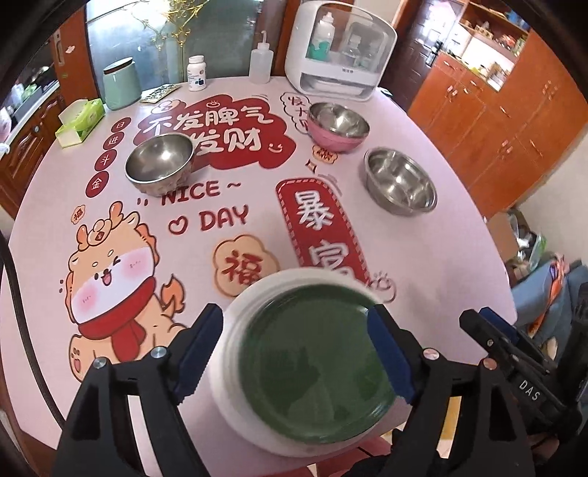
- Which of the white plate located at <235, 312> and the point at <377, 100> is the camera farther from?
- The point at <377, 100>
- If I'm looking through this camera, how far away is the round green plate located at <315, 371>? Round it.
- 8 inches
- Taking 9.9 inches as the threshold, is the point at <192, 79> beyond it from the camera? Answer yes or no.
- Yes
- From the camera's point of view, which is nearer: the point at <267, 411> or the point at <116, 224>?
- The point at <267, 411>
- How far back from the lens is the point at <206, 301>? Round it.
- 10 inches
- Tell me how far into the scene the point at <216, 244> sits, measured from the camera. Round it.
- 11 inches
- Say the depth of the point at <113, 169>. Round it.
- 12 inches
